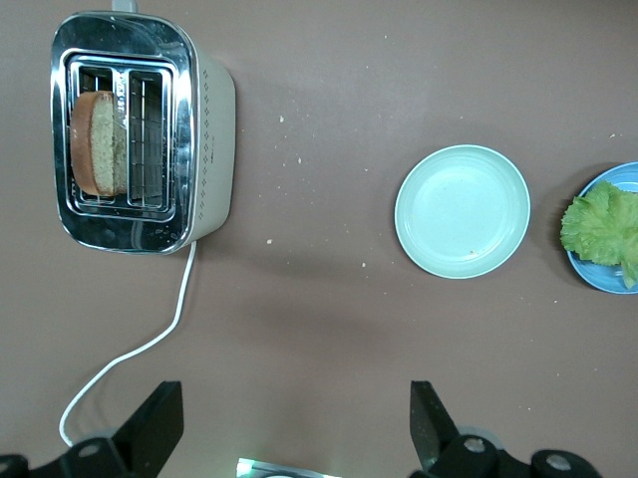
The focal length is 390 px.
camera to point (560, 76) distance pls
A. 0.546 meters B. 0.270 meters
A.
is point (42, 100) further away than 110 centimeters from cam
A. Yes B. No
B.
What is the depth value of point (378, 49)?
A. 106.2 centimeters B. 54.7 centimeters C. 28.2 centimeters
B.
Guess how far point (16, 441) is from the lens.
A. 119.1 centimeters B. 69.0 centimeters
B.
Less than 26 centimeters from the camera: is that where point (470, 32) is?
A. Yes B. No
B.
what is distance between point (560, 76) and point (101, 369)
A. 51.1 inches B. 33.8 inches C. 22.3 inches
B.
